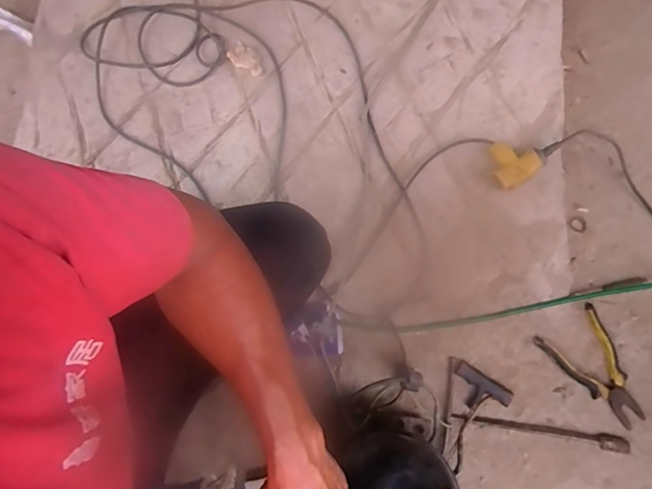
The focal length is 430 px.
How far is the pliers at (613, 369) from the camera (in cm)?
70.7
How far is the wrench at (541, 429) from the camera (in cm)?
68.1
